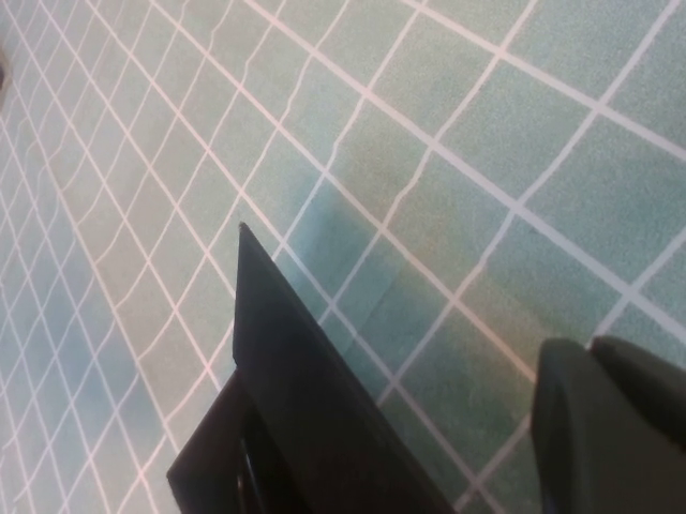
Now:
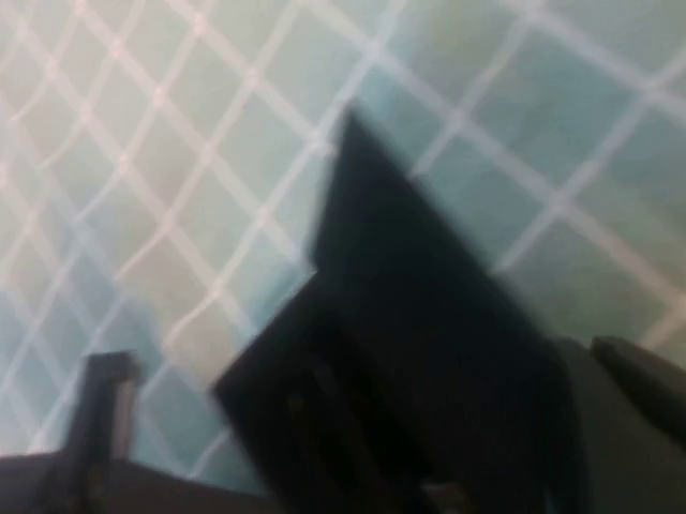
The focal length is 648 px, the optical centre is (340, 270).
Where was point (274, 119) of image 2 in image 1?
[251, 227]
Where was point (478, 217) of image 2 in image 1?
[392, 312]
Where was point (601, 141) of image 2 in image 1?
[481, 249]
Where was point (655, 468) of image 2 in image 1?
on the gripper
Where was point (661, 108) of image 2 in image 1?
[524, 222]
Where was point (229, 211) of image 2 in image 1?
[214, 304]
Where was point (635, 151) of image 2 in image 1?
[505, 257]
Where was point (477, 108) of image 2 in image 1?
[394, 220]
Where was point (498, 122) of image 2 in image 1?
[409, 232]
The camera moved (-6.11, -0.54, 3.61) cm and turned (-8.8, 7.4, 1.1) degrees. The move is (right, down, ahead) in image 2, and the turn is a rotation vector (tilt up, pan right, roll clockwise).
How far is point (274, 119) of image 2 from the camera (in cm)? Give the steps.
In image 1: (251, 227)
Lens distortion: small
Corrected for the turn = (251, 227) rotated by (8.8, -7.4, -1.1) degrees = (159, 125)
Parallax in x = 159 − 274 = -115 px
Pixels from centre = 159 − 340 = -181 px
Depth = (focal length × move right − pixels from centre × move ahead) ÷ parallax = (648 × (-6.11) − (-181) × 3.61) ÷ (-115) = (-3959.28 − (-653.41)) ÷ (-115) = -3305.87 ÷ (-115) = 28.7 cm
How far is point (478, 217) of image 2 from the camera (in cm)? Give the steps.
In image 1: (392, 312)
Lens distortion: small
Corrected for the turn = (392, 312) rotated by (8.8, -7.4, -1.1) degrees = (308, 212)
Parallax in x = 308 − 478 = -170 px
Pixels from centre = 308 − 340 = -32 px
Depth = (focal length × move right − pixels from centre × move ahead) ÷ parallax = (648 × (-6.11) − (-32) × 3.61) ÷ (-170) = (-3959.28 − (-115.52)) ÷ (-170) = -3843.76 ÷ (-170) = 22.6 cm
